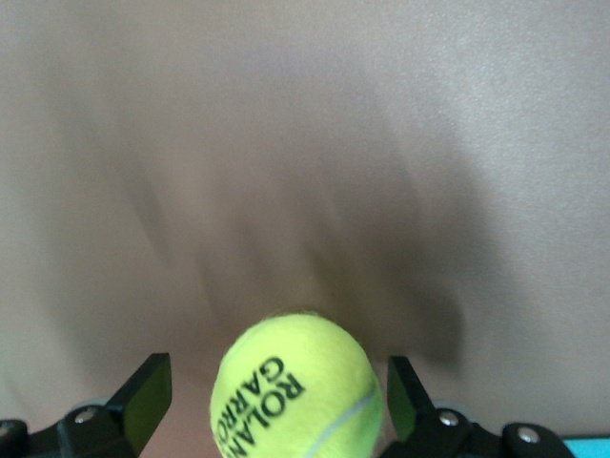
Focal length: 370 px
* **side shift to align with the ball at (x=297, y=386):** right: 0.7 cm
